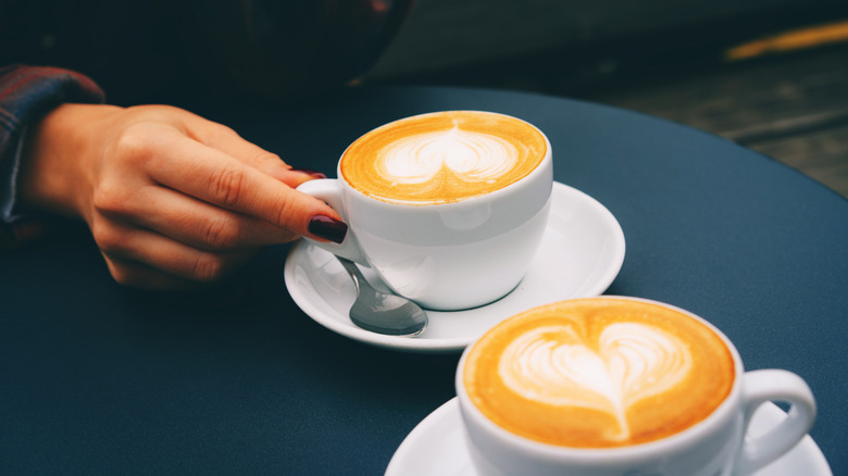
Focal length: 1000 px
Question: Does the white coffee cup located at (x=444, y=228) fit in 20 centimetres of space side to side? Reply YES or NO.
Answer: YES

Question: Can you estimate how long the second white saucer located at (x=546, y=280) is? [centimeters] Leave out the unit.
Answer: 15.1

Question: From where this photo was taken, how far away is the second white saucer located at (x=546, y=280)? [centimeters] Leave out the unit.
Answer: 46.3

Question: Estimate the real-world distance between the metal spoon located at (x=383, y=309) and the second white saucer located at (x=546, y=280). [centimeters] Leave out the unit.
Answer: 7.8

